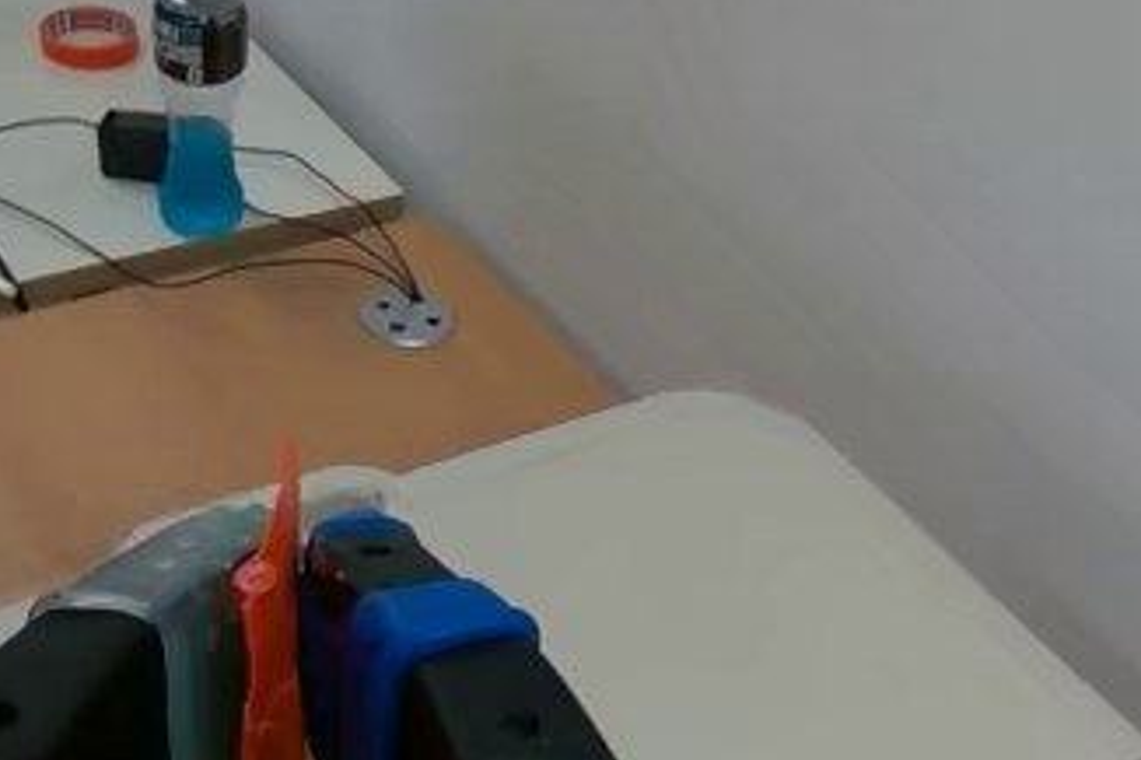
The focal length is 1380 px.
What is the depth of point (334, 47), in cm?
123.1
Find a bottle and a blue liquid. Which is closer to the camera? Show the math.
Bottle: pixel (197, 15), depth ≈ 97.8 cm
Blue liquid: pixel (197, 197), depth ≈ 110.8 cm
Depths: 97.8 < 110.8
Answer: bottle
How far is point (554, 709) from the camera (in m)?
0.094
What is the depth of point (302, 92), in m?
1.285
